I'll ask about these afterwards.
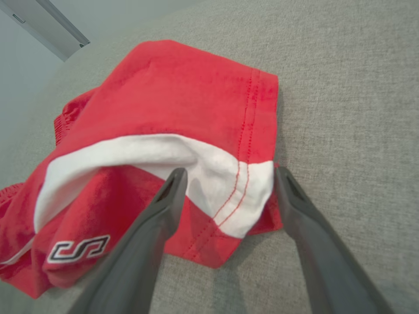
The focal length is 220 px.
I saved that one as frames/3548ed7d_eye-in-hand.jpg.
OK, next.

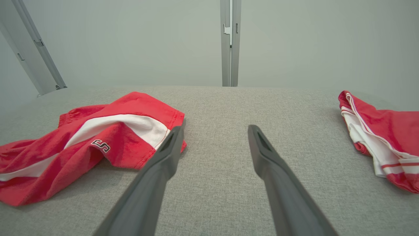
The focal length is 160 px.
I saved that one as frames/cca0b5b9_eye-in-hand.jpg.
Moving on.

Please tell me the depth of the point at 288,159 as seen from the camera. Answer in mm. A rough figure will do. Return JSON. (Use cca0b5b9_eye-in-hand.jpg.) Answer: {"value_mm": 225}
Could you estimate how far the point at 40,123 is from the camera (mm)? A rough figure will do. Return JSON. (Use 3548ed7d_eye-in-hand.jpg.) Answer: {"value_mm": 356}
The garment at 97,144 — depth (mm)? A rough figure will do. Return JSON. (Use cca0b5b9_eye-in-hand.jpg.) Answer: {"value_mm": 181}
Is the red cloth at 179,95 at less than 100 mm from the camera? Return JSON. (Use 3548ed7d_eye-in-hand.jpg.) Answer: {"value": false}
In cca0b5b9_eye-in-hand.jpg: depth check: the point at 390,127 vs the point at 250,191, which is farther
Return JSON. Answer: {"value": "point at 390,127"}
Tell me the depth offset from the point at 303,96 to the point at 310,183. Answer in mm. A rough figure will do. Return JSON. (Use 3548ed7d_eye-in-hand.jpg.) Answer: {"value_mm": -26}
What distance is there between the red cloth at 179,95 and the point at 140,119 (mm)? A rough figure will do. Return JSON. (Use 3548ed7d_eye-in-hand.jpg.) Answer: {"value_mm": 29}
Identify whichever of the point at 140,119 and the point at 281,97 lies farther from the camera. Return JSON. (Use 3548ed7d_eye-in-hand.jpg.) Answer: {"value": "point at 281,97"}
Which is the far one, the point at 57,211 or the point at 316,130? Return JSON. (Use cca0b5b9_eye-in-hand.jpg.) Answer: {"value": "point at 316,130"}
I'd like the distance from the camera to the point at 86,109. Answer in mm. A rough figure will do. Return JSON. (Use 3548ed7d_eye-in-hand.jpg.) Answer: {"value_mm": 132}
